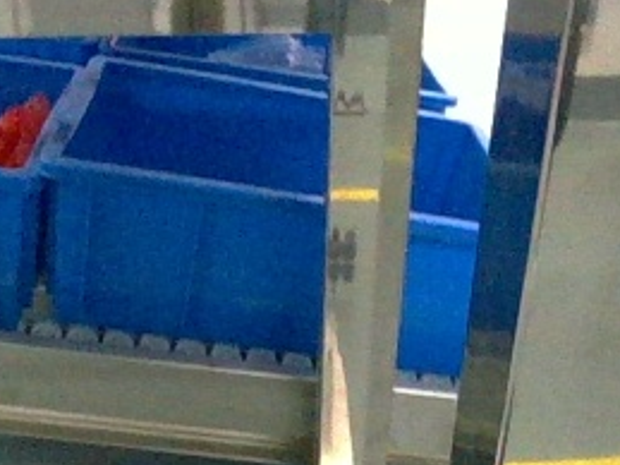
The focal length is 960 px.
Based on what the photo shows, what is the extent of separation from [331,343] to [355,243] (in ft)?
0.28

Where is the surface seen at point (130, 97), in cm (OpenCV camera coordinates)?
(-21.8, -16.2, 116.8)

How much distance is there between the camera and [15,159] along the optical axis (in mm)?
1030

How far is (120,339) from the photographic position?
36.32 inches

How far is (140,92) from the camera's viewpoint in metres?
1.17

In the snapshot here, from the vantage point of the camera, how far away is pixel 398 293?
0.77 m

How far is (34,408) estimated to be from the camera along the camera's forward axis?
0.89 metres

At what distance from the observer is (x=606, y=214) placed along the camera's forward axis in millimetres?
164

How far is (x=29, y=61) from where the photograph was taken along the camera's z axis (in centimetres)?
113.1

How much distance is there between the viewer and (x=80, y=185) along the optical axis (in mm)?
857

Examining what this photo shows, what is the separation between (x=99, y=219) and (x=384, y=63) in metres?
0.32

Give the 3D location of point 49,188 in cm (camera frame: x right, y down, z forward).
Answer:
(-24.3, -4.1, 88.3)

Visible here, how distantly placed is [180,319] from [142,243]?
0.09 m

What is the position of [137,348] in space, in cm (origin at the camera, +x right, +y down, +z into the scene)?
(-16.4, 11.1, 89.6)

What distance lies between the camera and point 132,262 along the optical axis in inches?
35.52
